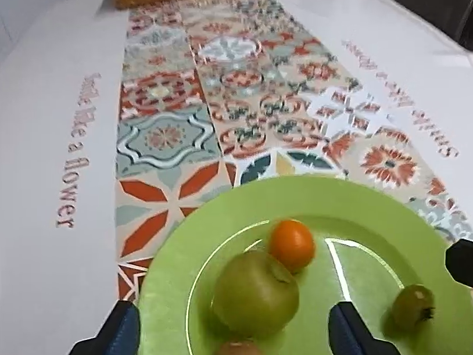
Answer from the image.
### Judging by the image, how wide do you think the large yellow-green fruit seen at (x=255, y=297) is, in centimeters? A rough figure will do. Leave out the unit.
5

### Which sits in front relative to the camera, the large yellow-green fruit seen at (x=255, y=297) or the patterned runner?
large yellow-green fruit

